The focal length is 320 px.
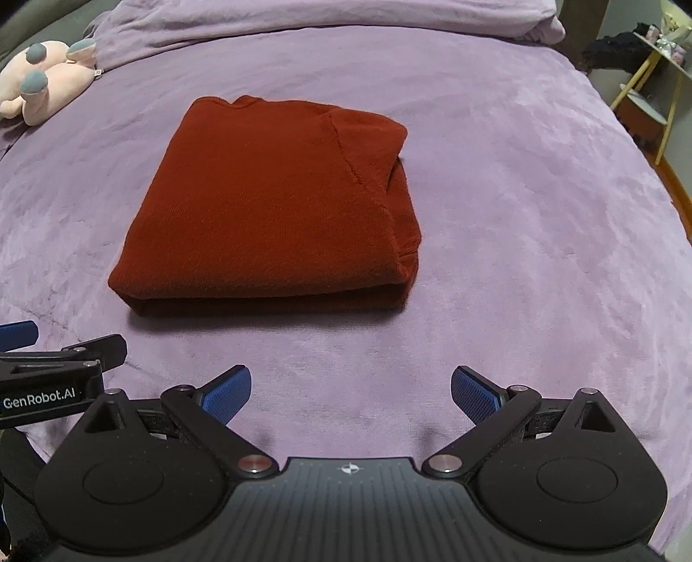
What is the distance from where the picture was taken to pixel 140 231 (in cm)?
20.2

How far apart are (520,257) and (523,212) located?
0.058 m

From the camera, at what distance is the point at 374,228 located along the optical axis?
200mm

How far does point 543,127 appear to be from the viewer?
34.9 centimetres

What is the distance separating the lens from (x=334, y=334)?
221 millimetres

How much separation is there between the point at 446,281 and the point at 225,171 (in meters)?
0.192

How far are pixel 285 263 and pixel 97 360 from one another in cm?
12.4

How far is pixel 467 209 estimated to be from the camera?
274 millimetres

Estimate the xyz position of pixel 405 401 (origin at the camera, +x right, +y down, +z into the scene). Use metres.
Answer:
(0.036, 0.068, 0.197)

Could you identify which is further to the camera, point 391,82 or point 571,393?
point 391,82

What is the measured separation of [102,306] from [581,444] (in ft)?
1.074

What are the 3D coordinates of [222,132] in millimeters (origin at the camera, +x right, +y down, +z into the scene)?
(-119, -154, 258)

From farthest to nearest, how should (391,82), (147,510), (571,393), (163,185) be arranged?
(391,82)
(163,185)
(571,393)
(147,510)

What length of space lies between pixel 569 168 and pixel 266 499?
0.438 meters

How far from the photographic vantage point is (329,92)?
0.379m

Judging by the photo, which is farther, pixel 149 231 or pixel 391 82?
pixel 391 82

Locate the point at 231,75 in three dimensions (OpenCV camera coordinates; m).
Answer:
(-0.204, -0.382, 0.432)

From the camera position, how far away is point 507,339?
0.213 m

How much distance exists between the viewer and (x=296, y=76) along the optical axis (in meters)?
0.410

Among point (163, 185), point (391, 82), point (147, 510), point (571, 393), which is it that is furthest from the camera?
point (391, 82)

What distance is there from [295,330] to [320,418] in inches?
2.47

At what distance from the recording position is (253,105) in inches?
11.94
